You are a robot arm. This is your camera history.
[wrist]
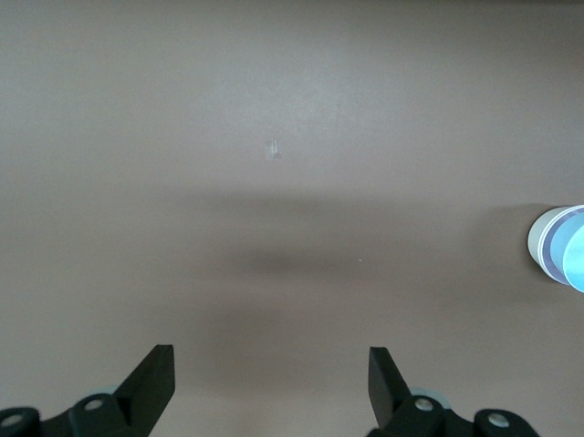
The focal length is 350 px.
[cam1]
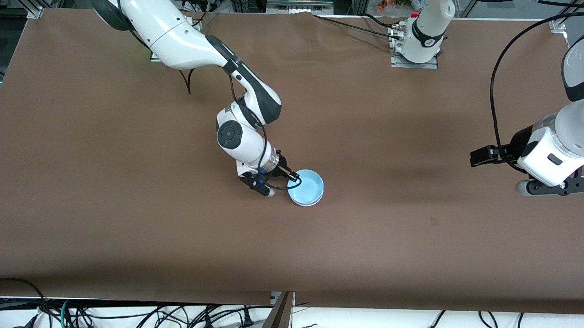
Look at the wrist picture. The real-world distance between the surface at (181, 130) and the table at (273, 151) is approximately 14.0cm.
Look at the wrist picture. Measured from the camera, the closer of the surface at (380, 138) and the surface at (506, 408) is the surface at (380, 138).
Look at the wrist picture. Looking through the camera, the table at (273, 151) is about 52.7cm away.
